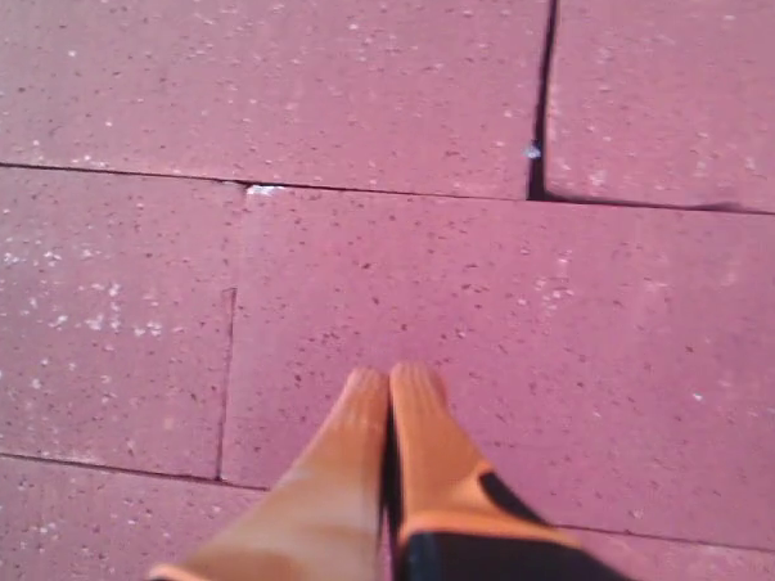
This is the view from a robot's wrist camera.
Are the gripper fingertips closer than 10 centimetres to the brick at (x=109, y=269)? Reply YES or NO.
NO
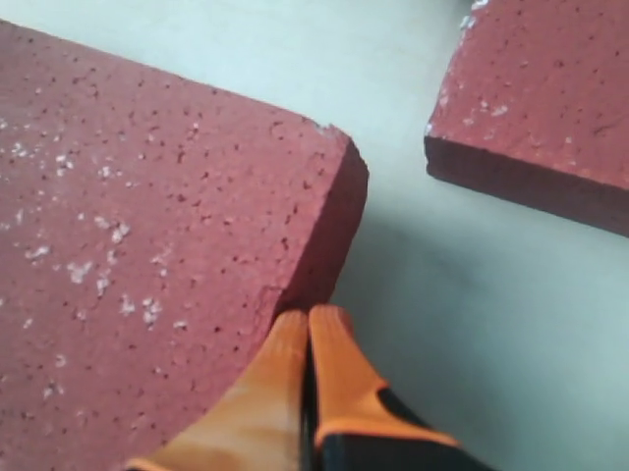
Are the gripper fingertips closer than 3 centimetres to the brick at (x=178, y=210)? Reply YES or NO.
NO
